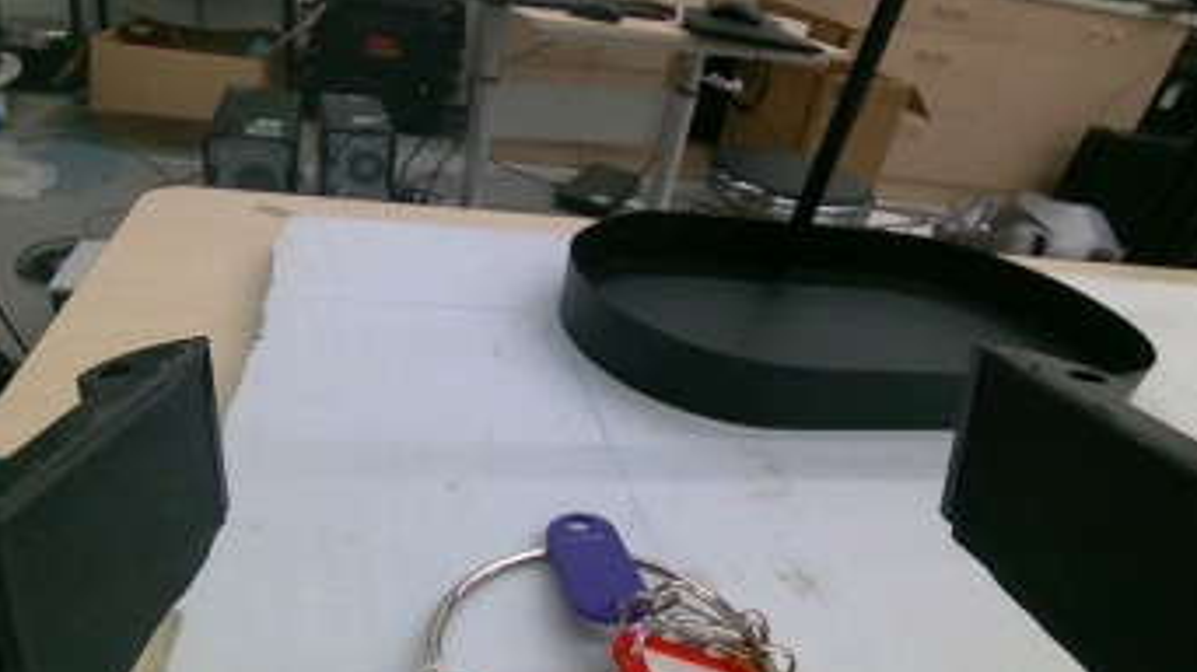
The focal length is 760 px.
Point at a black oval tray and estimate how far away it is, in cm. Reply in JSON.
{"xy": [771, 323], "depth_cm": 39.1}
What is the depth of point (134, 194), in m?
2.051
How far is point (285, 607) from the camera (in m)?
0.198
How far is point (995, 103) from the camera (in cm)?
271.2
